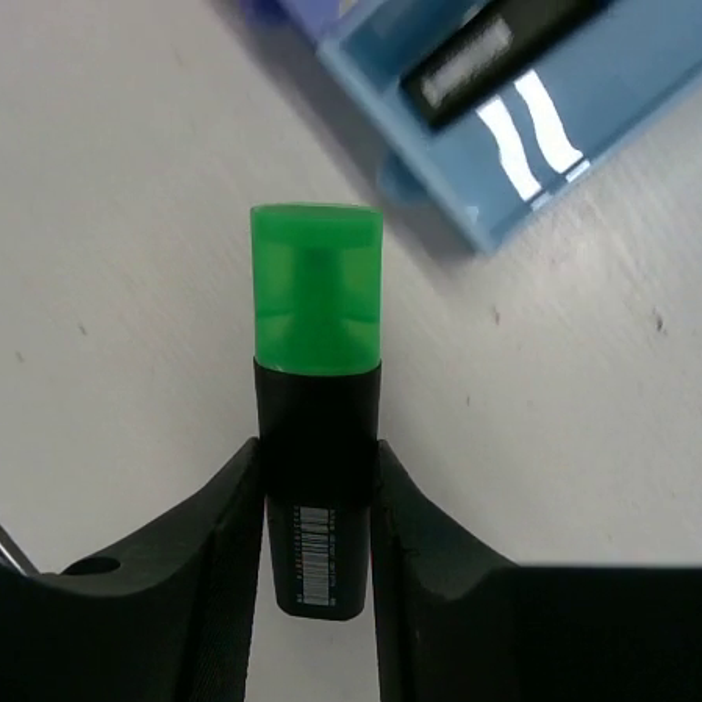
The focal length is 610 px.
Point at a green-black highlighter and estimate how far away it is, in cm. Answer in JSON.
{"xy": [316, 254], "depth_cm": 11.1}
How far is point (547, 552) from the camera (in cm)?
25.9
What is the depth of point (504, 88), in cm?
22.3
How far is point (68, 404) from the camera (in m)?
0.279
